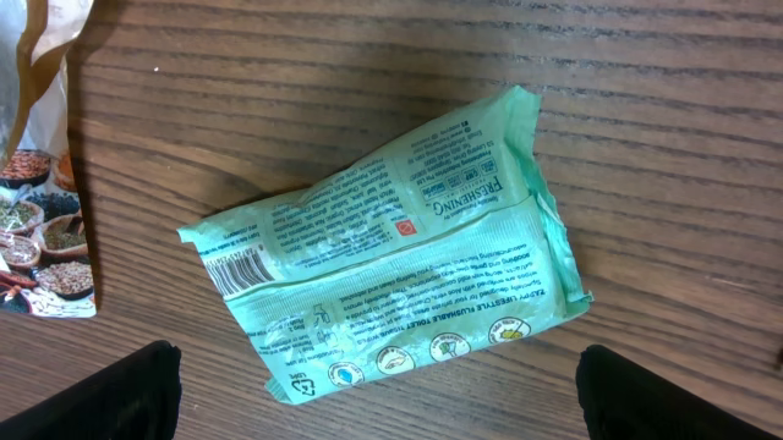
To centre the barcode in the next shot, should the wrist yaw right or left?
Left.
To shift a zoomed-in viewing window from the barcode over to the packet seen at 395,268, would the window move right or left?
Right.
